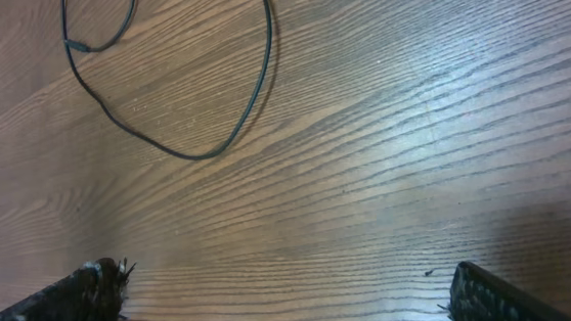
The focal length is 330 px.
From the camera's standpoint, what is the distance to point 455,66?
221mm

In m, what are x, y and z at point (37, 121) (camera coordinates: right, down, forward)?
(-0.384, -0.061, 0.516)

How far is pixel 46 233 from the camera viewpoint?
525 mm

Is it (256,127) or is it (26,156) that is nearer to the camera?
(256,127)

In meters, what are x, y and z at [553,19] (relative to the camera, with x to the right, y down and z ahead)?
(0.161, -0.084, 0.193)

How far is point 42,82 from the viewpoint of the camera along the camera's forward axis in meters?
0.499

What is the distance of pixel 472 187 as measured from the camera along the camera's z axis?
222 mm

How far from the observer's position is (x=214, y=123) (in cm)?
33.3

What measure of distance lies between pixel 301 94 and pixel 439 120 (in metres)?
0.112

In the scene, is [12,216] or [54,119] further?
[12,216]

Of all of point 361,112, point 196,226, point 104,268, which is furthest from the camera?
point 196,226

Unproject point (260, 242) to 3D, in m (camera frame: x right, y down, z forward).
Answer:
(-0.024, 0.078, 0.316)

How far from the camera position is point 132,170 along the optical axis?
0.405m

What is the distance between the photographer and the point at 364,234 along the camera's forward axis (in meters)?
0.263

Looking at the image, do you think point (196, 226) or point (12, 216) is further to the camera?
point (12, 216)

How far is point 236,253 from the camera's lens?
0.332 m

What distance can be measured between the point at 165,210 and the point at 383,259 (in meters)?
0.246

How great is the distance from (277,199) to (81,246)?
1.125 ft

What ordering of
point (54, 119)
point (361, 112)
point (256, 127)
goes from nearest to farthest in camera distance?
point (361, 112) < point (256, 127) < point (54, 119)

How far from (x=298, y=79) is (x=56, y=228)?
456 millimetres

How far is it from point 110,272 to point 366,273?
21.7cm

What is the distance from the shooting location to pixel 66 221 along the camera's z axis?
491mm

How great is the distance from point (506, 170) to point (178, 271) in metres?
0.333
